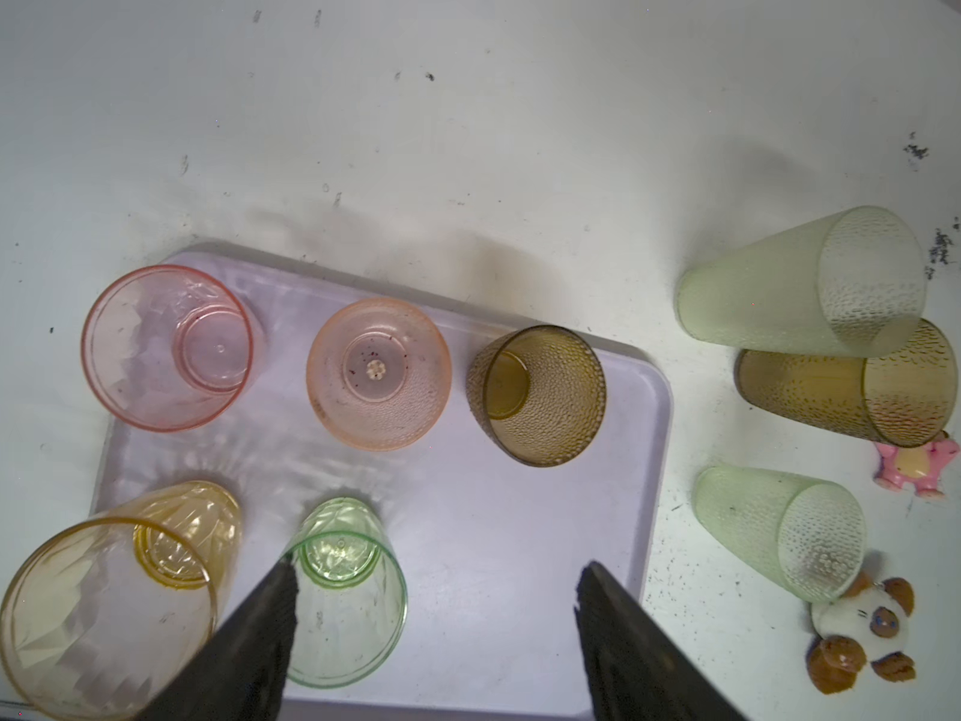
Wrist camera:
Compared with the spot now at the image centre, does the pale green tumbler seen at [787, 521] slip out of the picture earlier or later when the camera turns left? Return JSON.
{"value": "earlier"}

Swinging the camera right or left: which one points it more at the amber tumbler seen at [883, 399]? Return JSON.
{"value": "right"}

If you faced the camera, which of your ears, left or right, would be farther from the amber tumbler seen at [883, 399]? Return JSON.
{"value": "right"}

